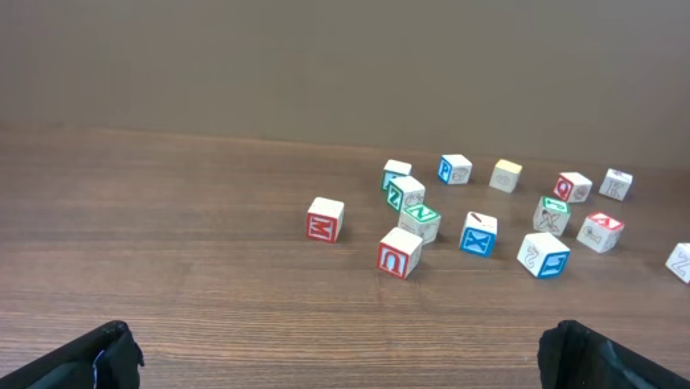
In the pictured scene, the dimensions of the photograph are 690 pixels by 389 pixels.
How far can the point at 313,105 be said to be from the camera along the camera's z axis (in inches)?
23.52

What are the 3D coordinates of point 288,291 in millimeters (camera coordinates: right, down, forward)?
(-46, 80, 353)

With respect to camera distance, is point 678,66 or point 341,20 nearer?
point 341,20

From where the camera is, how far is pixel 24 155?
19.66 inches

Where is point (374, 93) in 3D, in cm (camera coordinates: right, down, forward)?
(4.1, -14.0, 59.4)

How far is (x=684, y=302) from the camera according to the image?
0.398 metres

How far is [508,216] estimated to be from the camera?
50.1 cm

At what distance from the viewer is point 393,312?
1.135 feet

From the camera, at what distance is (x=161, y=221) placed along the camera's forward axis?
418 millimetres

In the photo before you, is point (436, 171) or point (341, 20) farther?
point (436, 171)

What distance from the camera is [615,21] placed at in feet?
1.860

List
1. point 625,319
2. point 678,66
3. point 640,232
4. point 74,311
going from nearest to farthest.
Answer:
point 74,311, point 625,319, point 640,232, point 678,66

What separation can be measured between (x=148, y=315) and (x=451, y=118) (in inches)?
18.64

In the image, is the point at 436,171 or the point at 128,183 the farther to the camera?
the point at 436,171

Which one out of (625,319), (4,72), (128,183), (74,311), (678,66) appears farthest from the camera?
(678,66)

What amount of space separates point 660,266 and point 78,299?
54.6 cm

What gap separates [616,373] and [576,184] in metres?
0.524

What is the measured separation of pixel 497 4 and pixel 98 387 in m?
0.594

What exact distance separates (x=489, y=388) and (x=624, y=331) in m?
0.150

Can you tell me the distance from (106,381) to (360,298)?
0.927 ft

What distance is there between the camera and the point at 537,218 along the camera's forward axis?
1.574 feet

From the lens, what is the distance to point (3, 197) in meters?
0.424

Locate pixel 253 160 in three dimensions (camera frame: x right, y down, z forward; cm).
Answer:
(-11.9, -4.4, 55.5)
